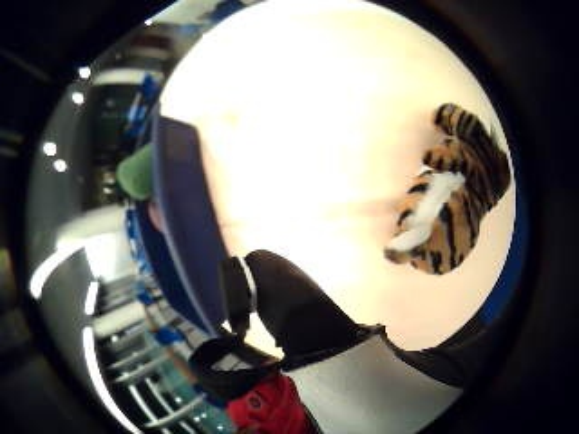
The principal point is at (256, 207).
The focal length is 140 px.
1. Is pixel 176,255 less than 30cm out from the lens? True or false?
True
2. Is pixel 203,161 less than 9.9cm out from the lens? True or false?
False
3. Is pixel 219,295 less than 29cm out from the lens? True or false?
True
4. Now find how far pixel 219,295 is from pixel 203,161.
237mm
